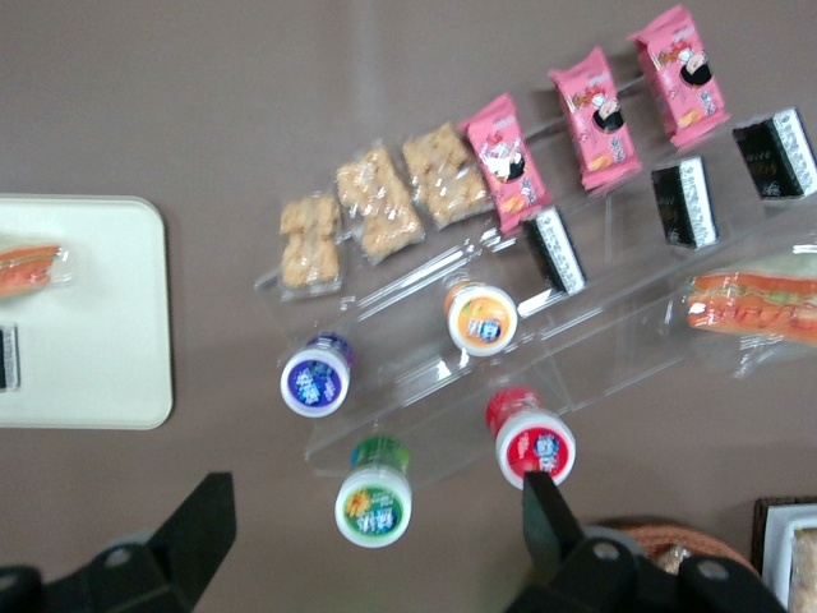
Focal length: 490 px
If you want to line up with the green gum, is it a left or a right move? Tell me briefly.
Left, no doubt.
How much more must the gripper move forward for its fingers to be level with the green gum? Answer in millimetres. Tell me briefly.
About 187 millimeters along the axis.
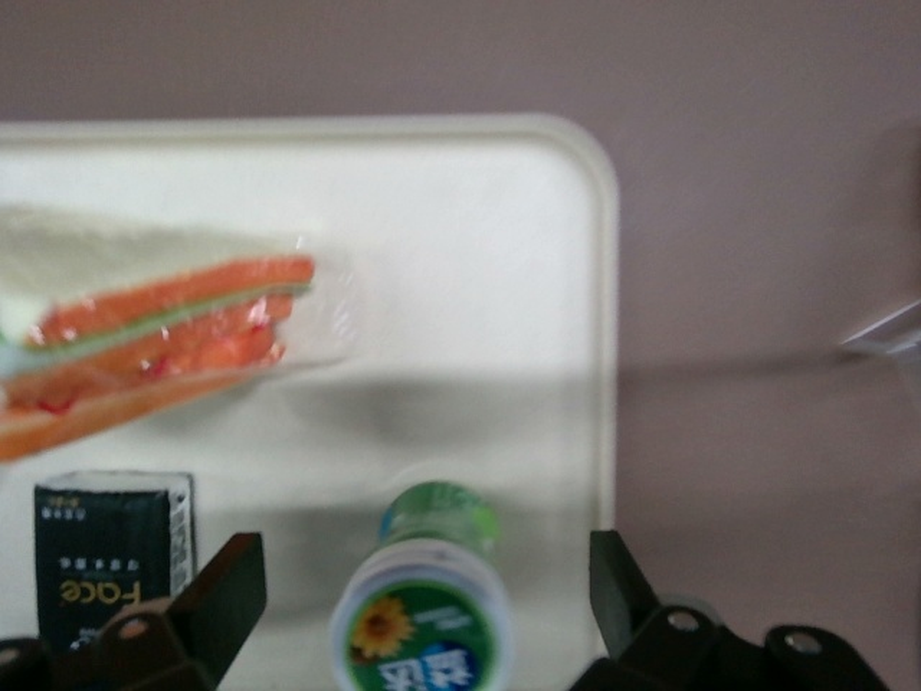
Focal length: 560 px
If you want to line up with the cream-white tray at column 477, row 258, is it a left or a right move? Tell me briefly.
Right, no doubt.
How much more must the gripper move forward for its fingers to be level with the cream-white tray? Answer in millimetres. Tell me briefly.
About 93 millimeters along the axis.
